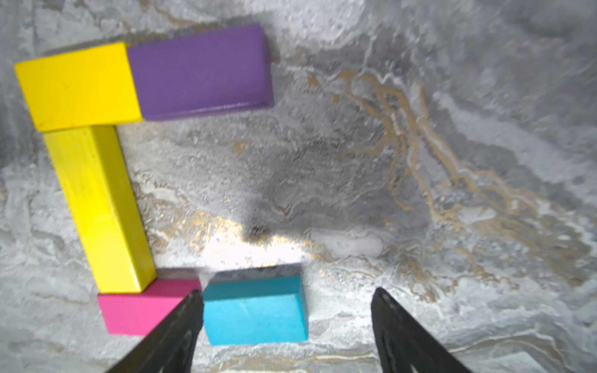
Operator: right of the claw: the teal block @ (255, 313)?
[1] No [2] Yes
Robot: [1]
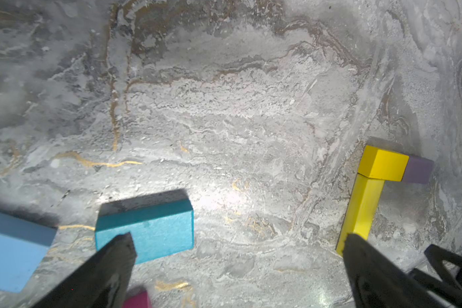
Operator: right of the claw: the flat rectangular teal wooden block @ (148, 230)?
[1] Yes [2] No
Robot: [2]
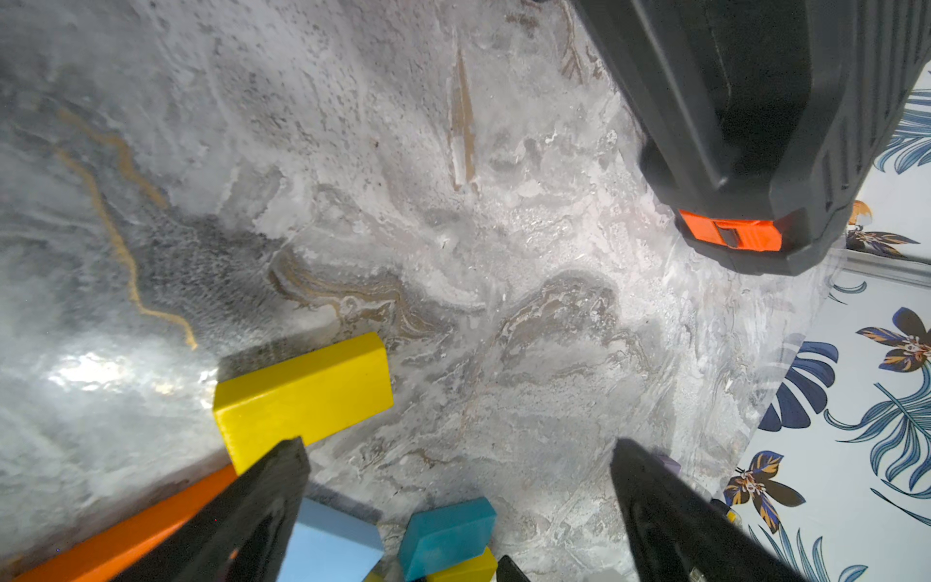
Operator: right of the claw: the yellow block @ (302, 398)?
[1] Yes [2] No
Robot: [2]
